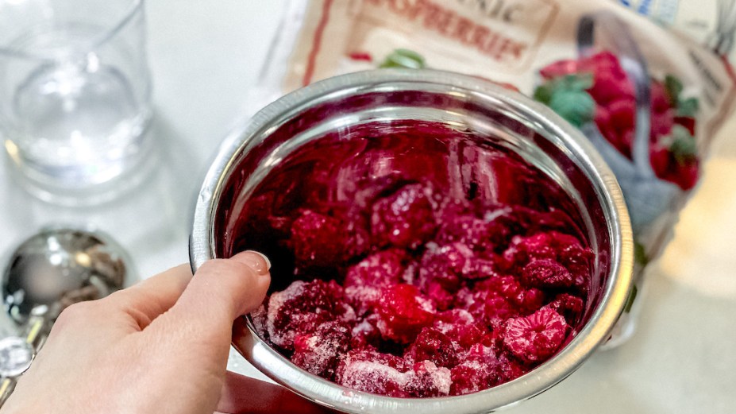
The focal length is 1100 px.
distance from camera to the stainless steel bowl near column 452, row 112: 0.430 m.
